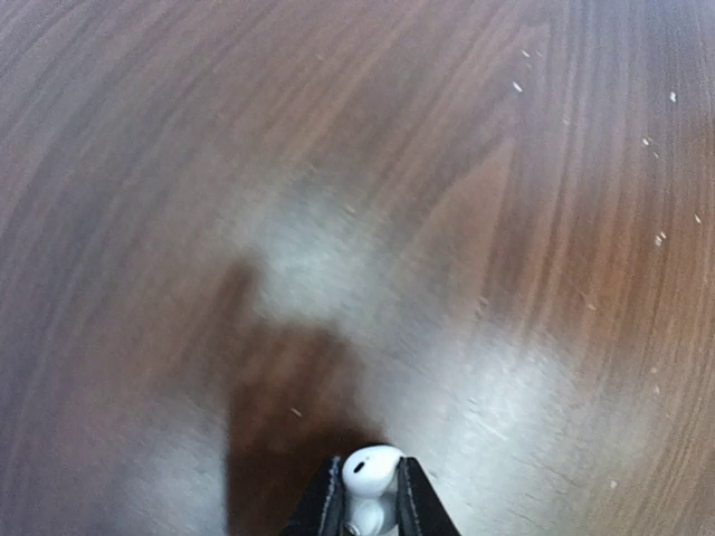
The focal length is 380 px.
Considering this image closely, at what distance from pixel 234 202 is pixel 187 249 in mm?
19

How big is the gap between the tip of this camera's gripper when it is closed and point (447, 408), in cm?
3.0

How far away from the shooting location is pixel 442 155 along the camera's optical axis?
0.382ft

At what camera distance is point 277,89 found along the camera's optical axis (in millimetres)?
110

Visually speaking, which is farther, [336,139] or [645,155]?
[645,155]

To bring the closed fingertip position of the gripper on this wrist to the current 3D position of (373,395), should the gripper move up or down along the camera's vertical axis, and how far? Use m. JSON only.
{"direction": "up", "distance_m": 0.020}

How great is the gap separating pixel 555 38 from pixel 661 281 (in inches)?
4.78

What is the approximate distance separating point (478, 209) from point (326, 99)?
6.1 centimetres

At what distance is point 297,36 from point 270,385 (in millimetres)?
118

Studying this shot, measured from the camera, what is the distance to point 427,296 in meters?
0.109

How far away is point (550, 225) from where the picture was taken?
121mm

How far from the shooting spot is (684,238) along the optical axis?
13.6cm

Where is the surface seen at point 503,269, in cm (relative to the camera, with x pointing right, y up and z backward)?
(4.3, 0.3, -11.5)

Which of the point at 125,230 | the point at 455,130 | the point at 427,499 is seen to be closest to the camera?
the point at 427,499

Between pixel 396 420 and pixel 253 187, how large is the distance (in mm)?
80

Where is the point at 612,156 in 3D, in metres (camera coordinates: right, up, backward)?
(0.105, 0.053, -0.132)

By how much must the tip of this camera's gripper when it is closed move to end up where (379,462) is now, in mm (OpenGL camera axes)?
(2, 9, 10)

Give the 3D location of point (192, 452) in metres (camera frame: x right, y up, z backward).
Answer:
(-0.050, -0.050, -0.092)

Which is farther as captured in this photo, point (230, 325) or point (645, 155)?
point (645, 155)

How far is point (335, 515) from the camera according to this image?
7.7 cm

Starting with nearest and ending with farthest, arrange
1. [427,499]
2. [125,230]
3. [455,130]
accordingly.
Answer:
1. [427,499]
2. [125,230]
3. [455,130]

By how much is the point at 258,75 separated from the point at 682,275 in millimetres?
195

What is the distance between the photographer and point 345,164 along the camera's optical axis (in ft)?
0.363

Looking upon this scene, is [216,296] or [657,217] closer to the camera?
[216,296]

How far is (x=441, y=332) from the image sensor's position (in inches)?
4.29

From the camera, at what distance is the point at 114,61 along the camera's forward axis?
0.102 m

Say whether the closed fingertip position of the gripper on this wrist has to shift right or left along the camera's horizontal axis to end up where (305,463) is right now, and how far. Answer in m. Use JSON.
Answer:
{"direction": "left", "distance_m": 0.019}
